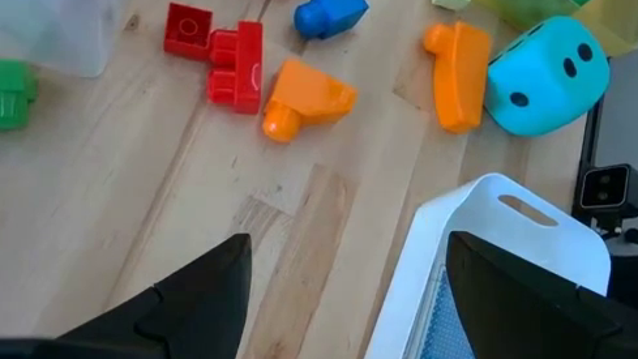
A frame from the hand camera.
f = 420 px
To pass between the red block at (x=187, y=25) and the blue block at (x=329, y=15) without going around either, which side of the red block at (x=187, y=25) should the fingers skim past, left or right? right
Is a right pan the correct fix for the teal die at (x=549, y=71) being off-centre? yes
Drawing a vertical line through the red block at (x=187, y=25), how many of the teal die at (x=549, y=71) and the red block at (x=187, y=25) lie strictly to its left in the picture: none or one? none
